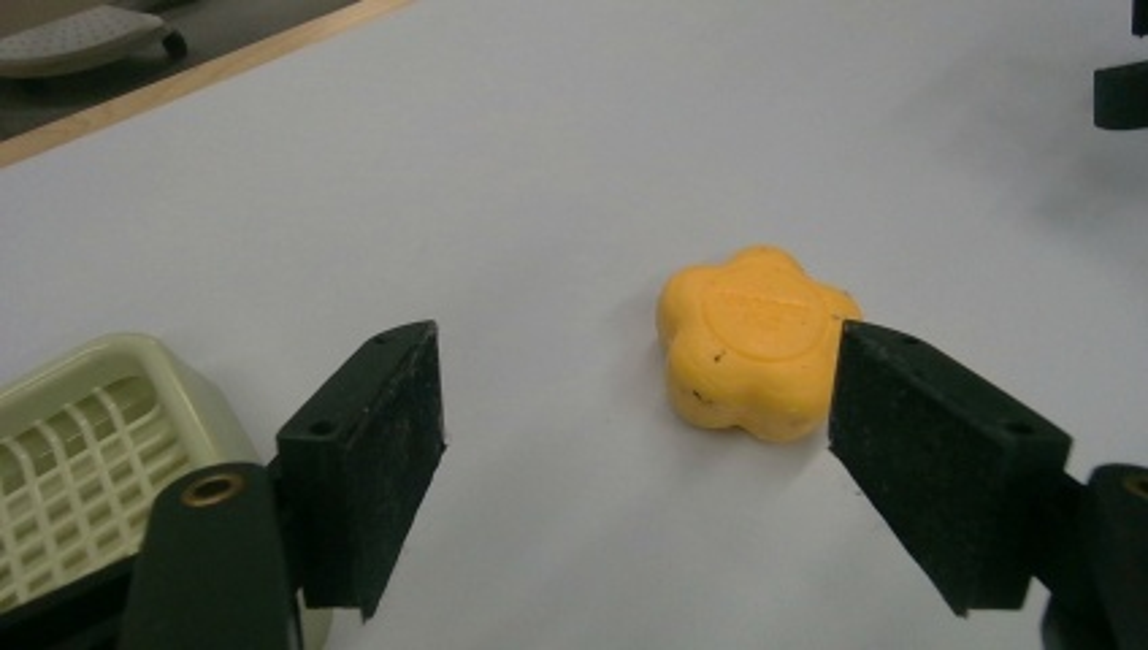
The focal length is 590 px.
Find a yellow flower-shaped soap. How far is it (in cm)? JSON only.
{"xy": [751, 318], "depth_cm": 17.9}
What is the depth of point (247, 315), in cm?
23.3
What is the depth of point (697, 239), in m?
0.25
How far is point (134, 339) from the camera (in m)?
0.19
